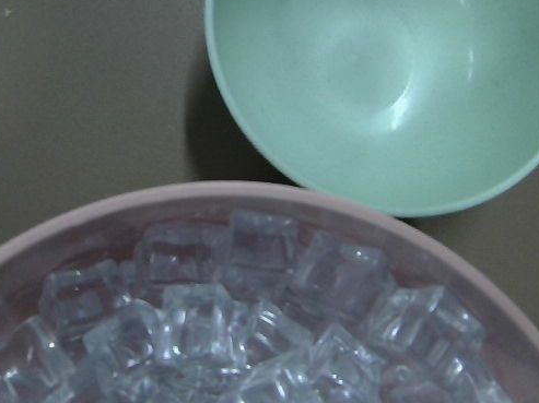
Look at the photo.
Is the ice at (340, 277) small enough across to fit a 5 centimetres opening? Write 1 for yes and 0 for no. 1
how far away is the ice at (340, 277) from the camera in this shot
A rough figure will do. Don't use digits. sixteen centimetres
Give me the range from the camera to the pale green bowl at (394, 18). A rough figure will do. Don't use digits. twenty-three centimetres
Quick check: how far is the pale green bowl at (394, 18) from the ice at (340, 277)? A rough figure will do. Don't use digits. thirteen centimetres
